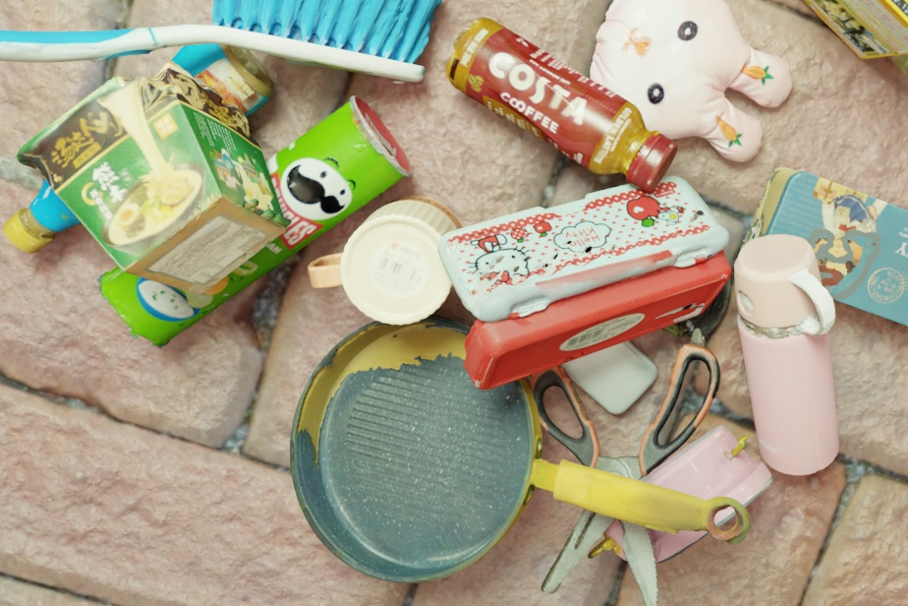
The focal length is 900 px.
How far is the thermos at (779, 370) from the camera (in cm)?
67.9
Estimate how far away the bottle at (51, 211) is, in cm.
66.2
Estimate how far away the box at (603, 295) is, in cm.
64.3
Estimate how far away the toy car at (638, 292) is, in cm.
71.4
